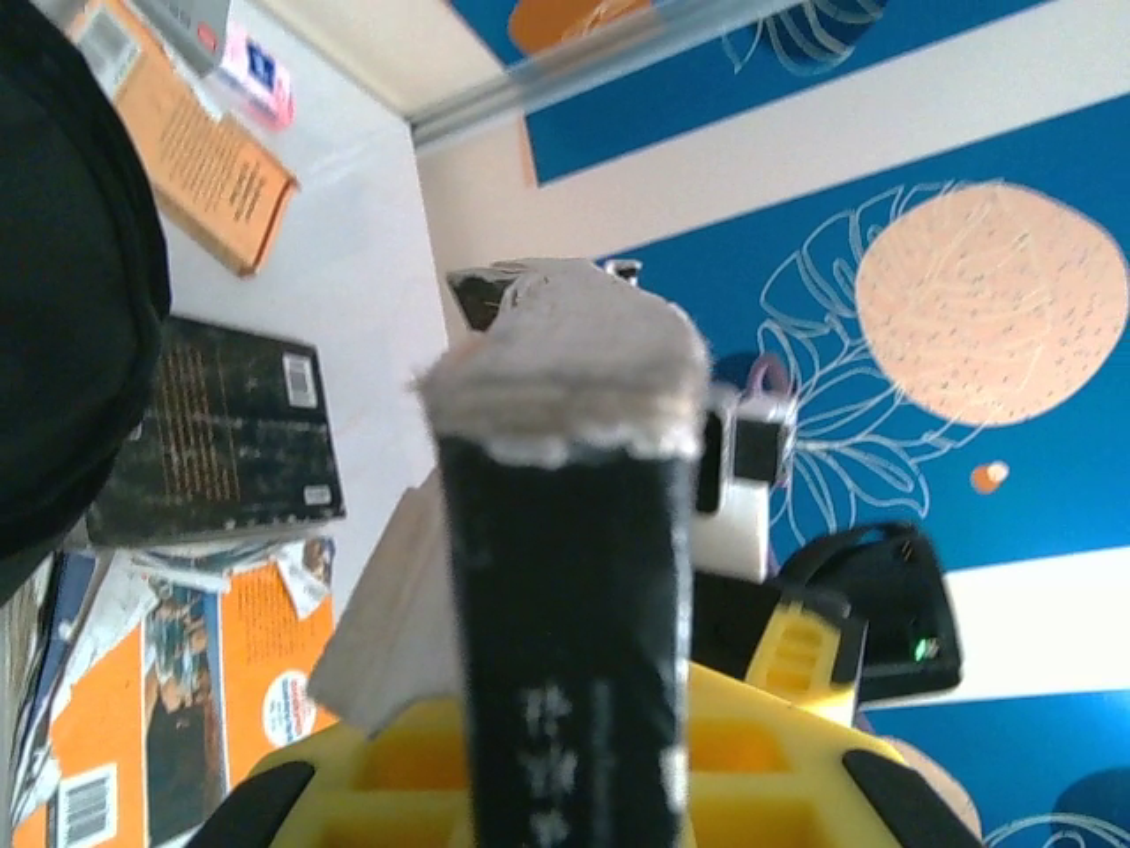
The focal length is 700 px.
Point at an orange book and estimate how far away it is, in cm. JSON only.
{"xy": [170, 719], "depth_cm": 38.5}
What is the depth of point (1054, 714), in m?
0.646
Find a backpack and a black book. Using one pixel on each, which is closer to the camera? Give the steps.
Backpack: pixel (83, 281), depth ≈ 29.6 cm
Black book: pixel (230, 454), depth ≈ 45.9 cm
Comparison: 29.6 < 45.9
Closer to the camera: backpack
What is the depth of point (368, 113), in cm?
76.3
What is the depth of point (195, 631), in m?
0.411
